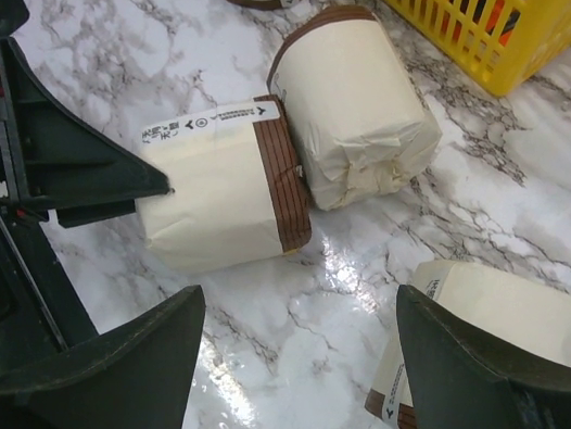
L/R of the yellow basket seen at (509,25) w.r.t. gripper	right
required lateral move for the roll seen at (233,207)	left
